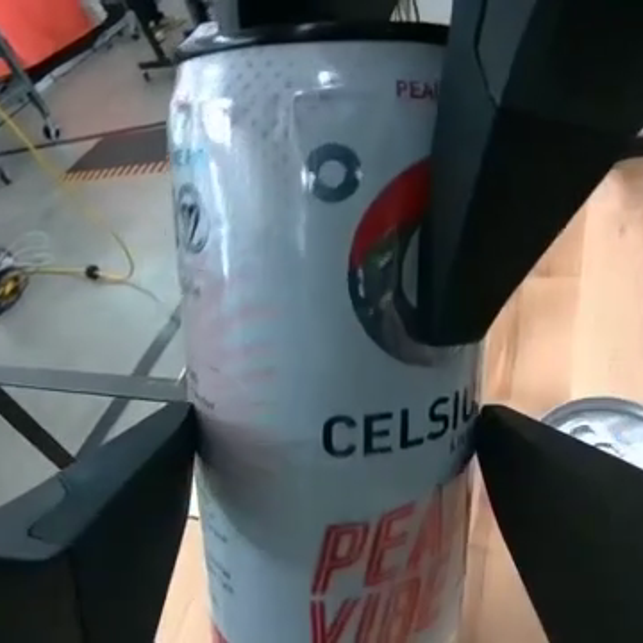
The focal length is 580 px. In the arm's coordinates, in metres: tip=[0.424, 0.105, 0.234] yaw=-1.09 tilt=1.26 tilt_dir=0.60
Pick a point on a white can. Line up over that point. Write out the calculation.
White can: at (338, 408)
Spot straight below the gripper: (339, 427)
Error right in the image ~ 0.005 m
Error up in the image ~ -0.014 m (measured parallel to the ground, though from here the point appears above the landing spot)
Image right, in the arm's axes = (cos(yaw), sin(yaw)) = (cos(-1.09), sin(-1.09)) = (0.462, -0.887)
Image up, in the arm's axes = (-sin(yaw), cos(yaw)) = (0.887, 0.462)
Move = error right * image right + error up * image up = 0.005 * (0.462, -0.887) + (-0.014) * (0.887, 0.462) = (-0.010, -0.011) m
Target = tip + move = (0.424, 0.105) + (-0.010, -0.011) = (0.414, 0.094) m
Length of the move = sqrt((-0.010)**2 + (-0.011)**2) = 0.015 m
Already lined up (within 0.02 m)? 0.015 < 0.02, so yes
